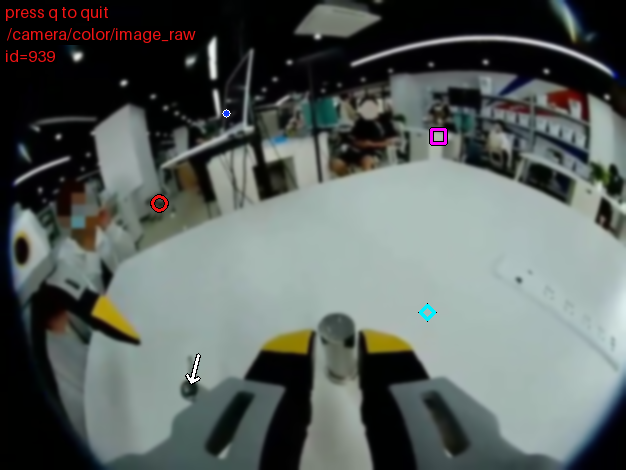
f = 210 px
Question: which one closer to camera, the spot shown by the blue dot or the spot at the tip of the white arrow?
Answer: The spot at the tip of the white arrow

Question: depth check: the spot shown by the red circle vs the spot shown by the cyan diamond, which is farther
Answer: The spot shown by the red circle

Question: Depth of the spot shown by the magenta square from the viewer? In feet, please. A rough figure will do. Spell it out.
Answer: Nine feet

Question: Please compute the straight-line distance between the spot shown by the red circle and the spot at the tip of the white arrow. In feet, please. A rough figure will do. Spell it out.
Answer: Fourteen feet

